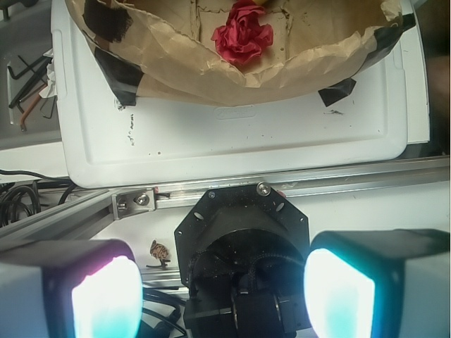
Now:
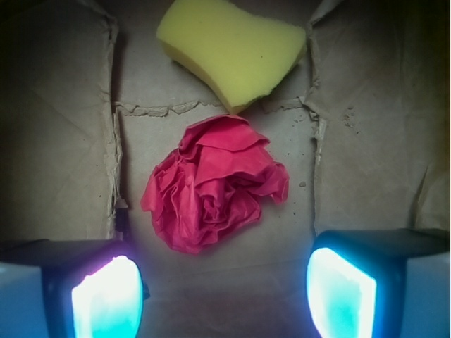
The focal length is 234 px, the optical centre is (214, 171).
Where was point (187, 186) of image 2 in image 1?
[231, 26]
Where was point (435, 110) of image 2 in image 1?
[347, 14]
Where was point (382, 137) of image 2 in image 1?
[321, 27]
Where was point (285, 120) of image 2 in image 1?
[274, 17]
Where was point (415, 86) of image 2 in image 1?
[337, 4]
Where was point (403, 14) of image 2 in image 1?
out of view
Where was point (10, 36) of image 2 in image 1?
out of view
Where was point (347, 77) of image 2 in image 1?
out of view
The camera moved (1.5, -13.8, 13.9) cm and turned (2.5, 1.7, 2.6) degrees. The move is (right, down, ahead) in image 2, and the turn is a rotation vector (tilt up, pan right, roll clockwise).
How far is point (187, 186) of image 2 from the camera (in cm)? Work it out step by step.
Same point in image 1: (231, 26)
Lens distortion: too large to triangulate
Estimated depth ≈ 8.8 cm
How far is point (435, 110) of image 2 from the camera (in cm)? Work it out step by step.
Same point in image 1: (347, 14)
Lens distortion: too large to triangulate
Estimated depth ≈ 11.1 cm
